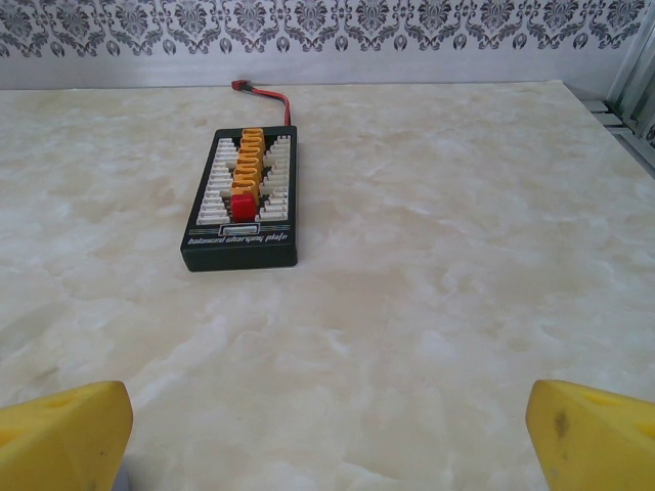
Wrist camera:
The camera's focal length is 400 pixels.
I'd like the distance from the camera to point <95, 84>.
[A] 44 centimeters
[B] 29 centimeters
A

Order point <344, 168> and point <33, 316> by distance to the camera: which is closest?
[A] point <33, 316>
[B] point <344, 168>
A

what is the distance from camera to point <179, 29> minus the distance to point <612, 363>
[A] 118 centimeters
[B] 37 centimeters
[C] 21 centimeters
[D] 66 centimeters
C

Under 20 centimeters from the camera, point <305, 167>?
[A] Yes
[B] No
B

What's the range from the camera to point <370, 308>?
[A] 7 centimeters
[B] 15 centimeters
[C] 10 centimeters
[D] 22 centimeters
D

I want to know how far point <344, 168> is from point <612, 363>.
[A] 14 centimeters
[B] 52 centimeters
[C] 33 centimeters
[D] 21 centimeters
D

